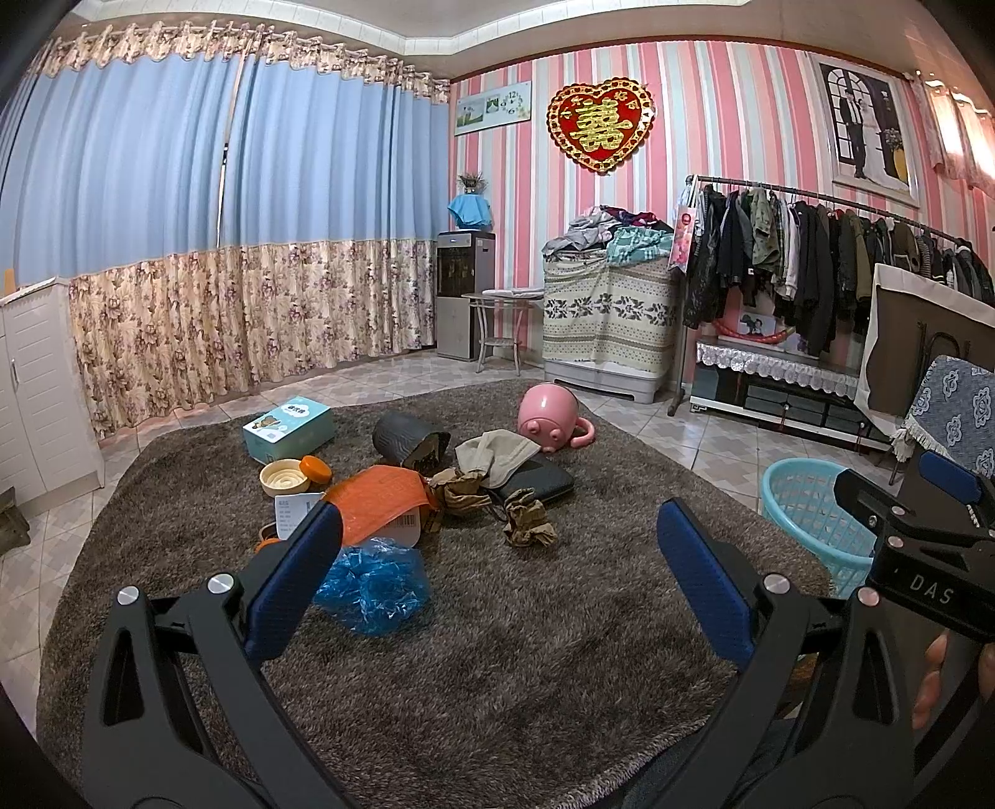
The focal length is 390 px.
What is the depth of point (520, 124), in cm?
249.2
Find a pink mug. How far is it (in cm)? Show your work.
Location: (547, 411)
Opposite edges: (530, 388), (566, 444)
Span in the image = sqrt((566 - 530)^2 + (444 - 388)^2) = 67 px
Real span: about 8.8 cm
Depth = focal length * real span / span in the image = 390 * 8.8 / 67 = 51.2 cm
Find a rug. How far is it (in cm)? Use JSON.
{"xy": [544, 673], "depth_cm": 19.5}
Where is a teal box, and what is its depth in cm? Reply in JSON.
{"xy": [291, 430], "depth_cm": 41.8}
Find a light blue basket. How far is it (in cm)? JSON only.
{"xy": [796, 490], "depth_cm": 44.1}
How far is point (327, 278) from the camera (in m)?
2.404
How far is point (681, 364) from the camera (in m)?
2.160
